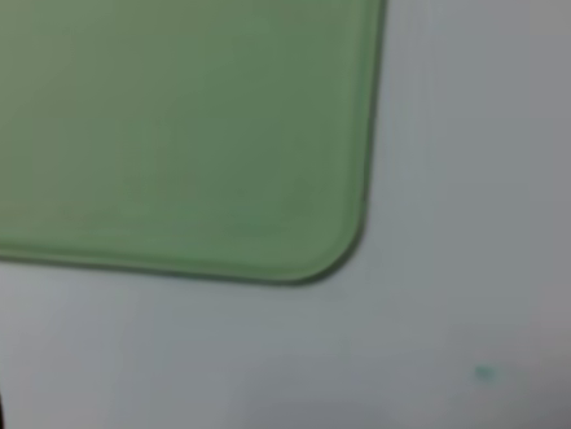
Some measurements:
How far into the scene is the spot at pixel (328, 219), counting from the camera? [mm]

361 mm

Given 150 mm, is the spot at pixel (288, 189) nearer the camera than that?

no

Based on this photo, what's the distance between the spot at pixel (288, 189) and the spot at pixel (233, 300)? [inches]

2.2 in

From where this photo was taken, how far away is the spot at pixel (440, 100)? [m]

0.373 m

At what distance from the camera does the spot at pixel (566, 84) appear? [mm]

379 mm

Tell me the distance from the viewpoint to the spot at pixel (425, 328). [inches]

14.2 in

